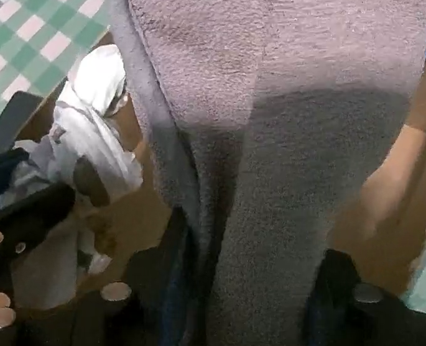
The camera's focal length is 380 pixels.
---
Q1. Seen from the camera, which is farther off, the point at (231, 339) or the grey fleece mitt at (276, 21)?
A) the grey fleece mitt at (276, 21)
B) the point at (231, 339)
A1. B

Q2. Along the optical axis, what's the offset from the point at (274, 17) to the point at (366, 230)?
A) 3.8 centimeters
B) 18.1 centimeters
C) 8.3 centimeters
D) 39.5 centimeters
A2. B

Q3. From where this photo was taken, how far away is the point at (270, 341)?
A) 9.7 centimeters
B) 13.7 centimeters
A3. A

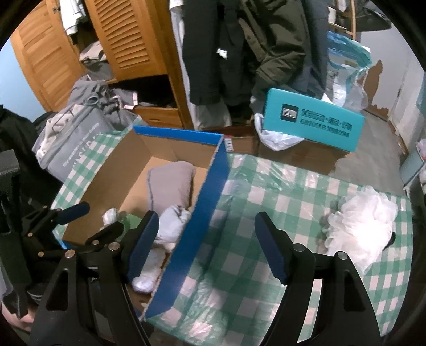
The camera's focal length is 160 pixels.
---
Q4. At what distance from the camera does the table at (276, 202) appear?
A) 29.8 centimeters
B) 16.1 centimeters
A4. A

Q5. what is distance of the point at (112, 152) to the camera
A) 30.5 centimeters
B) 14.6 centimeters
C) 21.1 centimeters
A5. A

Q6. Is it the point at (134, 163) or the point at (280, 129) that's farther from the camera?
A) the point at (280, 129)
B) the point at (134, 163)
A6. A

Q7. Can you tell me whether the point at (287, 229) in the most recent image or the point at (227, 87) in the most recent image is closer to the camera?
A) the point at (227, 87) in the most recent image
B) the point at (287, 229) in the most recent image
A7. B

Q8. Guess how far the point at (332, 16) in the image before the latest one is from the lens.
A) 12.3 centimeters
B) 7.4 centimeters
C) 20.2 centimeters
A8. B

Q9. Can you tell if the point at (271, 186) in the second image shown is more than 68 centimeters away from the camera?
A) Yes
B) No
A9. B

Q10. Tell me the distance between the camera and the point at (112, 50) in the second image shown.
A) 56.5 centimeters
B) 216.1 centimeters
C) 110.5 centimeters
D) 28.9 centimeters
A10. A

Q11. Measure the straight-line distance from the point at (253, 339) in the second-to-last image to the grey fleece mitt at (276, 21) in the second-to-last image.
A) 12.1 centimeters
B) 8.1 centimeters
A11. B

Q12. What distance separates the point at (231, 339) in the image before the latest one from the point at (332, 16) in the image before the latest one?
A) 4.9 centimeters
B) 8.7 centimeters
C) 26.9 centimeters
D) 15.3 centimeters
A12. B

